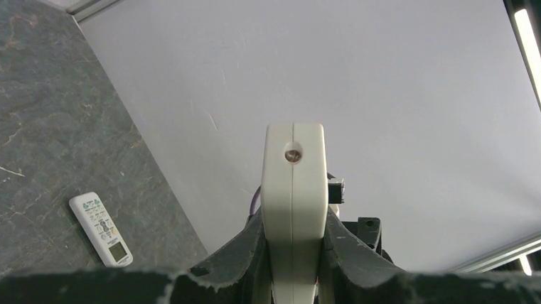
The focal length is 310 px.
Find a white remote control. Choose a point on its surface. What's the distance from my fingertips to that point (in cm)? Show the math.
Where the fingertips would meet: at (295, 209), depth ≈ 14.9 cm
White remote control: at (86, 204), depth ≈ 46.3 cm
Forward = object depth − fingertip depth = 46.3 − 14.9 = 31.4 cm
Right of the fingertips ≈ -32.3 cm
Down from the fingertips ≈ 3.1 cm
Total distance = √(forward² + right² + down²) = √(31.4² + (-32.3)² + 3.1²) = 45.2 cm
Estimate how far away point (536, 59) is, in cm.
202.4
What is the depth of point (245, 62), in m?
0.76
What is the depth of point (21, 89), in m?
0.47
